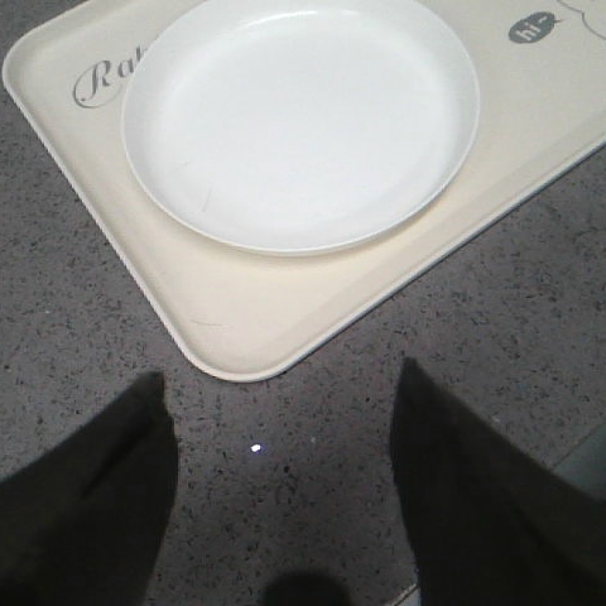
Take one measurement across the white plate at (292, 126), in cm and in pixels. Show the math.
True span ≈ 17.8 cm
Edge pixels: (123, 127), (475, 127)
Apparent span = 475 - 123 = 352 px
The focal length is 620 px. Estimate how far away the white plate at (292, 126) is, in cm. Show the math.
Depth = focal length × true span / apparent span = 620 × 17.8 / 352 = 31.4 cm
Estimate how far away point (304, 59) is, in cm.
35.4
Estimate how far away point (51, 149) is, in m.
0.329
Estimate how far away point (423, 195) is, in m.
0.299
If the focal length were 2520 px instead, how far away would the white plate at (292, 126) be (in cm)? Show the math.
Depth = focal length × true span / apparent span = 2520 × 17.8 / 352 = 127.4 cm
